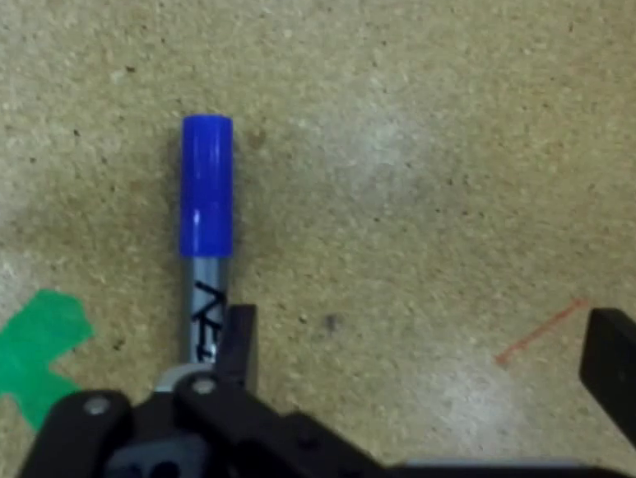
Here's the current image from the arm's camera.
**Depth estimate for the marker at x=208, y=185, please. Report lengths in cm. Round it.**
19 cm

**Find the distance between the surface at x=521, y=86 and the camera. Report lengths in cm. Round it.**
25 cm

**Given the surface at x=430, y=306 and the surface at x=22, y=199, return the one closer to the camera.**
the surface at x=22, y=199

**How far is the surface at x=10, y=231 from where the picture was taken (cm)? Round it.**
18 cm

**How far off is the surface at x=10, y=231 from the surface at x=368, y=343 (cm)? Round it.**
13 cm

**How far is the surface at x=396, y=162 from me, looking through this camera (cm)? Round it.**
23 cm

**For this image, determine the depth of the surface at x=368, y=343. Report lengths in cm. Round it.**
22 cm

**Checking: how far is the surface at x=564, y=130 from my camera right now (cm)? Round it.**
26 cm

